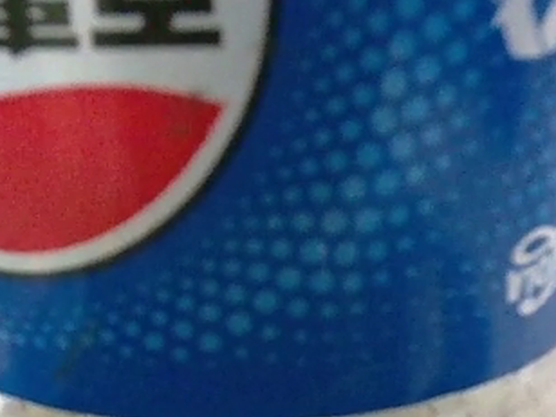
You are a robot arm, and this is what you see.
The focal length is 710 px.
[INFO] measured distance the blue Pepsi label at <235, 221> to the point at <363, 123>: 0.014 m.
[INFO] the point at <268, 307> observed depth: 0.065 m.
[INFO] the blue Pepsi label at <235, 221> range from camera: 0.063 m.
